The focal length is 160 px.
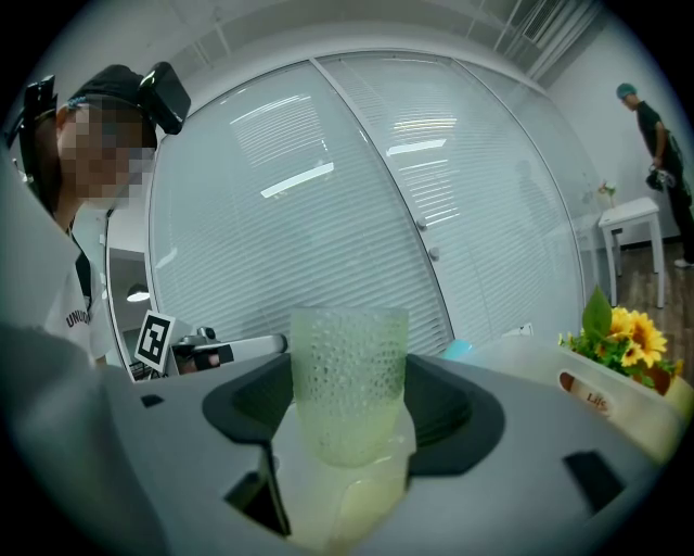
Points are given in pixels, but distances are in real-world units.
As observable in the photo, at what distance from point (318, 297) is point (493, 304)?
0.597 meters

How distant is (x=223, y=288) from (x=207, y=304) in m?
0.096

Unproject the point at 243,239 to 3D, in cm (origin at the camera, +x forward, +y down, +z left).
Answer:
(46.6, -12.1, 33.5)

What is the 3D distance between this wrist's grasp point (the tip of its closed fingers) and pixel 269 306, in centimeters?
42.7

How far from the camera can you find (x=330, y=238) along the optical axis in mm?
470

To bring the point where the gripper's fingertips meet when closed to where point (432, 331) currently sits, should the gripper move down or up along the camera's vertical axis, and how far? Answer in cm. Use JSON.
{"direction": "down", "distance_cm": 12.0}

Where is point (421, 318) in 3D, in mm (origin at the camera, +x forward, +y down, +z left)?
(472, 127, -225)

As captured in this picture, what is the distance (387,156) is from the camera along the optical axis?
0.458m

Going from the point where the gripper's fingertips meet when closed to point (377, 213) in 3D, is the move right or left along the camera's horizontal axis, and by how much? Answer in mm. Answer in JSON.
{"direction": "right", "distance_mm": 97}

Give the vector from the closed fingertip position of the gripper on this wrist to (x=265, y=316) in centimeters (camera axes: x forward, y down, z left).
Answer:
(35.6, 6.7, 24.7)

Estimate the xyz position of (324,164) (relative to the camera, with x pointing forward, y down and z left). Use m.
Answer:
(0.472, -0.369, 0.076)

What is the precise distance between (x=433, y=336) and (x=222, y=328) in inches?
27.23

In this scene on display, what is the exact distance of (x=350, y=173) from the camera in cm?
47.2

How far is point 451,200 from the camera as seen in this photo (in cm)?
46.1

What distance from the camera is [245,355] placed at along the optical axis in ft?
0.518

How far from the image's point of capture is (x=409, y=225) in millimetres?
471

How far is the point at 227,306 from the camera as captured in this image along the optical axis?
460 millimetres

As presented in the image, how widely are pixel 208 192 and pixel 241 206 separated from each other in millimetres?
188

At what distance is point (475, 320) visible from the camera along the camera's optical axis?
0.451 metres

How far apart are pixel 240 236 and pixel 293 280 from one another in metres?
0.236

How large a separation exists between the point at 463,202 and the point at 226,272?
825mm

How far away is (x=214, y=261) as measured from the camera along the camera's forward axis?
462mm
